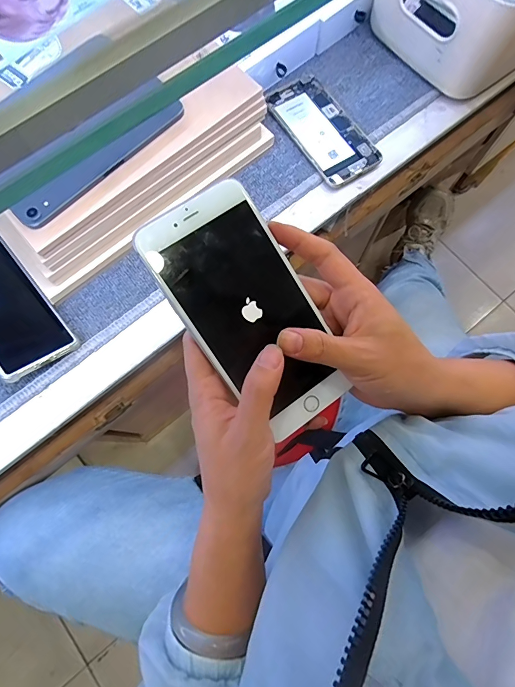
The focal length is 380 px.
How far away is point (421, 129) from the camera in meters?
0.48

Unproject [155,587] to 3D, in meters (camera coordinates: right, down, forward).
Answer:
(-0.100, 0.238, 0.374)

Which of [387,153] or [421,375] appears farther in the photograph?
[387,153]

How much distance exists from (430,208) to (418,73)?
1.677 feet

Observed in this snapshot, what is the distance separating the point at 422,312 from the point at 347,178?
0.23m

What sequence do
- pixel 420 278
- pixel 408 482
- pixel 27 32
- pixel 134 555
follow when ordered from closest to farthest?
pixel 408 482 → pixel 134 555 → pixel 27 32 → pixel 420 278

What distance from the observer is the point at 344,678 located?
12.7cm

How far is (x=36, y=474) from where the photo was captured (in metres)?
0.45

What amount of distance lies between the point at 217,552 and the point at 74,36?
520mm

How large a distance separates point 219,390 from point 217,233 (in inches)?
3.77

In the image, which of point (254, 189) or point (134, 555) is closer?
point (134, 555)

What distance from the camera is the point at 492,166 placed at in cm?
118.1

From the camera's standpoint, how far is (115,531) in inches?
15.73

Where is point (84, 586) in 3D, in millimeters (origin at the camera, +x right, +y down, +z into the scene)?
(-171, 241, 381)

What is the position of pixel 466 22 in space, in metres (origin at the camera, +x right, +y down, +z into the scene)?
(0.220, -0.339, 0.405)

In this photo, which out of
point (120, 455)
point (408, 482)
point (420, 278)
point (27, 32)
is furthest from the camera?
point (120, 455)

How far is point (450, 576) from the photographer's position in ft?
0.56

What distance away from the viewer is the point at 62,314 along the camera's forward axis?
0.41m

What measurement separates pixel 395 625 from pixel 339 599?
39 mm

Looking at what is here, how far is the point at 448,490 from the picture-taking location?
0.623 ft

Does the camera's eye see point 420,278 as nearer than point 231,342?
No

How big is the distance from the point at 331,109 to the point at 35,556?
24.00 inches

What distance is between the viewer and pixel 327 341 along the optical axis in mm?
225
